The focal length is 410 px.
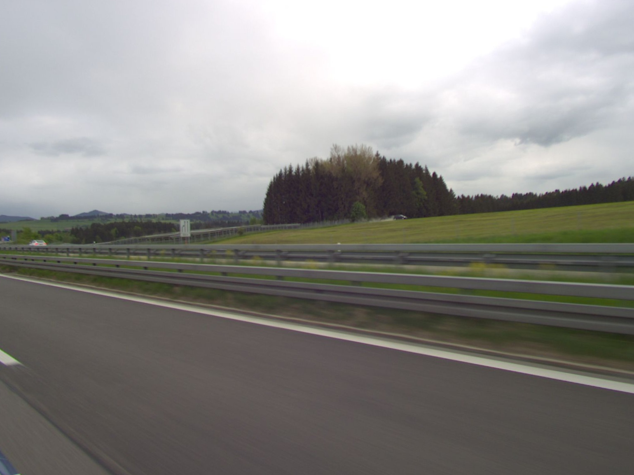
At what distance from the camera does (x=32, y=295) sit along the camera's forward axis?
11.7 m

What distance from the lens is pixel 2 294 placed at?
39.2 ft

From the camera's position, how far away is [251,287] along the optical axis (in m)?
8.92

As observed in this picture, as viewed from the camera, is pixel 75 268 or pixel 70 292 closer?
pixel 70 292

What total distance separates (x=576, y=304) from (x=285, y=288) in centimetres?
502

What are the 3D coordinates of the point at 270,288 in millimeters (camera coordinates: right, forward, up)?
(-977, 8671, -1045)

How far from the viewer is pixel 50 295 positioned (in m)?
11.8

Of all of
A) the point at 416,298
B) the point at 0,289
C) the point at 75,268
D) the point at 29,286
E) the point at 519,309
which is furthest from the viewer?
the point at 75,268

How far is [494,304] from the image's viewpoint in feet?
19.1

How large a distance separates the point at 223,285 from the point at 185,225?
4135 centimetres

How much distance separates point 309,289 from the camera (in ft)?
26.6

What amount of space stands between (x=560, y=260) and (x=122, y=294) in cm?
1116

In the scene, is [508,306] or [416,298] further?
[416,298]

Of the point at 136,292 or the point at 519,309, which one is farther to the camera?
the point at 136,292

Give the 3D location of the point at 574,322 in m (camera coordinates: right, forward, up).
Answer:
(3.16, 5.13, -1.02)

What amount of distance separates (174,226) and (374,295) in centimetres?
4465

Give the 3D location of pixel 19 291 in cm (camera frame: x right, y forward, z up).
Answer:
(-942, 1271, -167)

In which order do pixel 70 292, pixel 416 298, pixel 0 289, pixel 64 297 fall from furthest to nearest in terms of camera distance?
pixel 0 289 → pixel 70 292 → pixel 64 297 → pixel 416 298

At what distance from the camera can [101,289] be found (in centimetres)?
1301

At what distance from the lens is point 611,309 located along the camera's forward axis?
496 cm

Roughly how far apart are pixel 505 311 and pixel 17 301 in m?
11.6

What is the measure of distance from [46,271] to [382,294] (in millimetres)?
16966

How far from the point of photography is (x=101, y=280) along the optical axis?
13.7m
